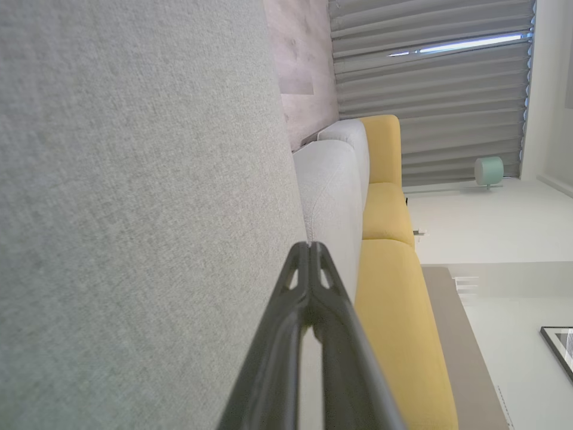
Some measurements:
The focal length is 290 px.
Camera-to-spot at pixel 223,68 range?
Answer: 23 centimeters
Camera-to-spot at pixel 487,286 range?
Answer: 181 centimeters
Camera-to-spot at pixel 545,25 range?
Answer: 259 centimeters
